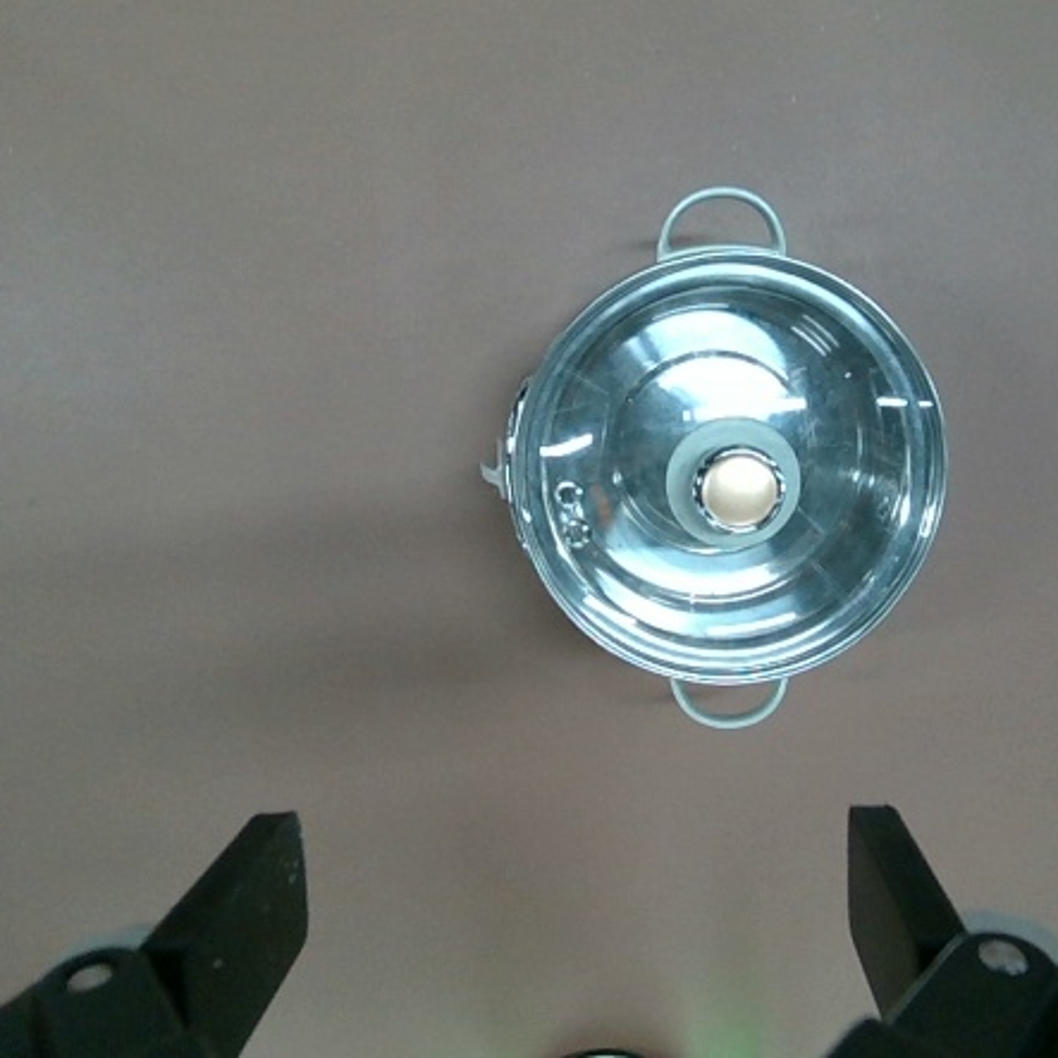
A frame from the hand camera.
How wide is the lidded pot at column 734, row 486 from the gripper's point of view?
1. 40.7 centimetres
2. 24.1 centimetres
2.
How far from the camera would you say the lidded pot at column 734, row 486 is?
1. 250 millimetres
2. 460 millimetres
2.
